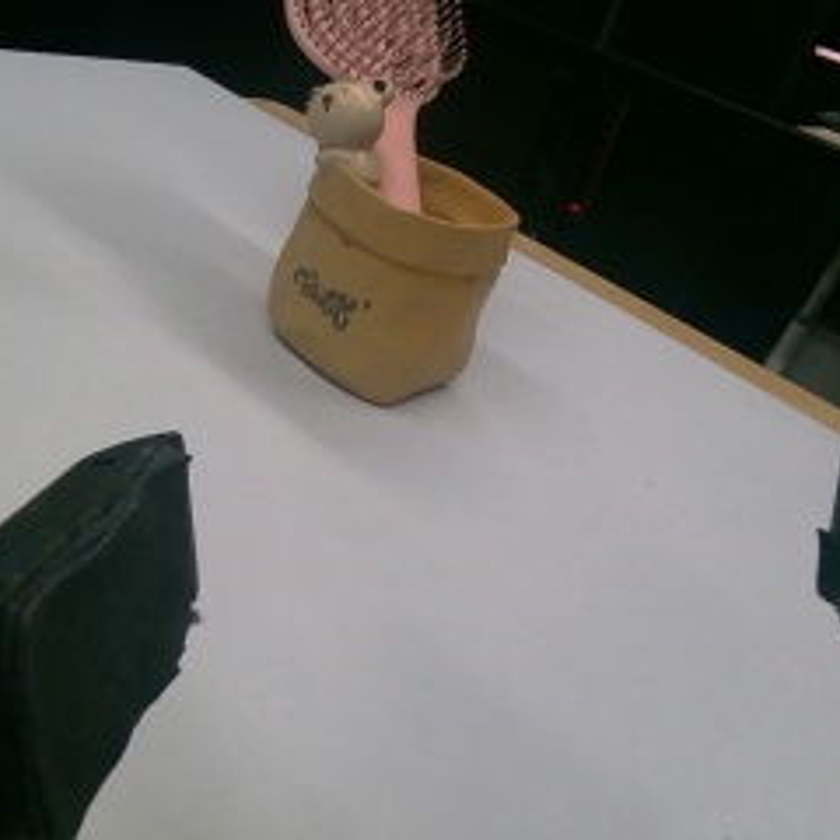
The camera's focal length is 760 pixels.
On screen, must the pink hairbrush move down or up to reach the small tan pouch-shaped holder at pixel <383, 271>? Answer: down
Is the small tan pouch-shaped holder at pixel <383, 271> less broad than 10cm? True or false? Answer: true
